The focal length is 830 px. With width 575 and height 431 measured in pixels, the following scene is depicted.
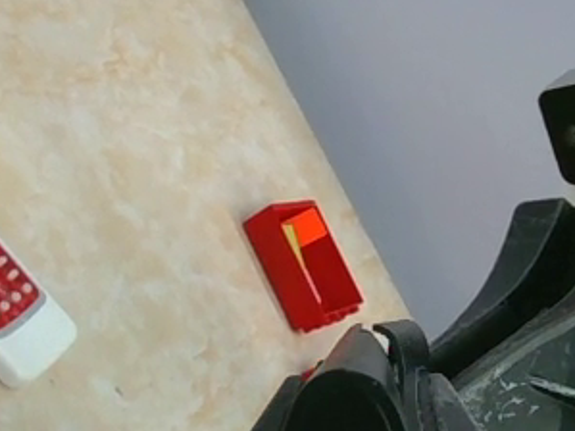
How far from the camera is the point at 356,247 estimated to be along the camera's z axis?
790mm

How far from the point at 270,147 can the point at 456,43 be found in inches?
8.42

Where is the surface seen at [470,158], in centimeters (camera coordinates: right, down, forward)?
(18.2, -5.5, 81.3)

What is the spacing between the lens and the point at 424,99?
0.83 m

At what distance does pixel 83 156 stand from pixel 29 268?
0.350 ft

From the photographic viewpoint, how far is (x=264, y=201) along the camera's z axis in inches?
28.04

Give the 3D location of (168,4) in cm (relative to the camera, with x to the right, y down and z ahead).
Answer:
(-10.0, -18.0, 74.9)

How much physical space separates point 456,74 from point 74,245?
0.44 metres

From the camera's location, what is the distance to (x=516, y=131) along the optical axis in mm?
786

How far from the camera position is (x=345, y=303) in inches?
26.55

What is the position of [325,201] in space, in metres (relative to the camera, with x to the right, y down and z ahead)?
(0.038, -0.012, 0.788)

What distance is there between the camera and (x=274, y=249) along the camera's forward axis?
0.66 metres

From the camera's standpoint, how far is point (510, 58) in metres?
0.78

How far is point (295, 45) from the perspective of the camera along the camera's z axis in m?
0.90

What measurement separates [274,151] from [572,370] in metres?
0.54

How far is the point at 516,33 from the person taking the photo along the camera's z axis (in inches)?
30.59

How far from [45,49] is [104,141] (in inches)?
2.94
